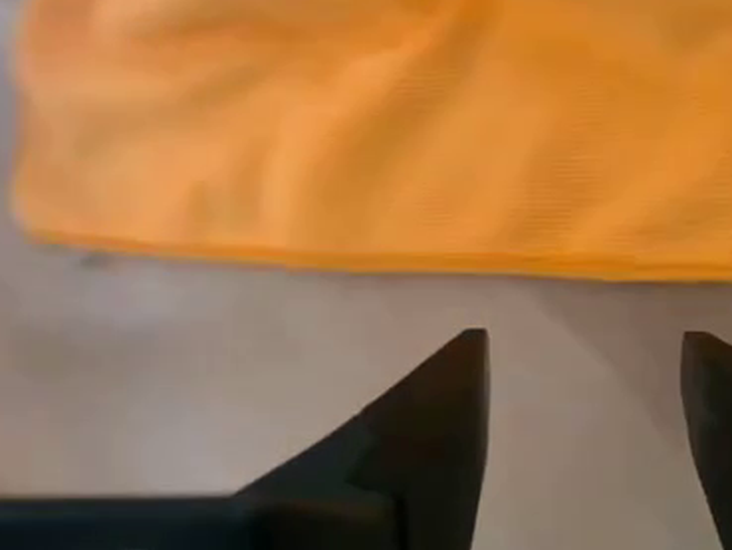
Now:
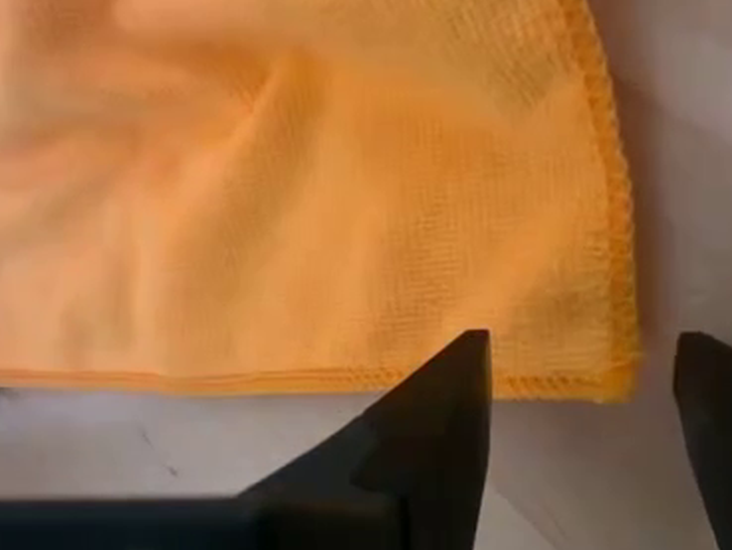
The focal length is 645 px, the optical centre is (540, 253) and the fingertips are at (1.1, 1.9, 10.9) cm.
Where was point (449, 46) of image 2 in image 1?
out of view
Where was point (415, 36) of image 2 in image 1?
out of view
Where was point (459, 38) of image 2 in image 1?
out of view
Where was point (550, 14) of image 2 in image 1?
out of view
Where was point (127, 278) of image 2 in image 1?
[264, 164]
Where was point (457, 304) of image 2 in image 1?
[600, 211]
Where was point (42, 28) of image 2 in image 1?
out of view
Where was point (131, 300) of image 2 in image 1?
[264, 184]
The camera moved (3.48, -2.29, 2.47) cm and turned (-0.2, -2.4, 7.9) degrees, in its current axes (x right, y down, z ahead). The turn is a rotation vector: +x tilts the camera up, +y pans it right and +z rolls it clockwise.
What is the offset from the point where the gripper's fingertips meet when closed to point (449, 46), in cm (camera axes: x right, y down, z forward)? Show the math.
Match in image 1: out of view, so can't triangulate
Depth by eye ~ 11.3 cm
Right of the camera = (x - centre x) * depth / focal length = (449 - 540) * 11.3 / 645 = -1.6 cm
Down from the camera = (y - centre y) * depth / focal length = (46 - 253) * 11.3 / 645 = -3.6 cm
Offset = (right, down, depth) - fingertips = (-1.6, -3.6, 11.3) - (1.1, 1.9, 10.9) = (-2.7, -5.5, 0.4) cm
Between the fingers? no
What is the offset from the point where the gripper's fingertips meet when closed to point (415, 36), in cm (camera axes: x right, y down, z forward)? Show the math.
Match in image 1: out of view, so can't triangulate
Depth by eye ~ 11.5 cm
Right of the camera = (x - centre x) * depth / focal length = (415 - 540) * 11.5 / 645 = -2.2 cm
Down from the camera = (y - centre y) * depth / focal length = (36 - 253) * 11.5 / 645 = -3.9 cm
Offset = (right, down, depth) - fingertips = (-2.2, -3.9, 11.5) - (1.1, 1.9, 10.9) = (-3.3, -5.8, 0.6) cm
Between the fingers? no
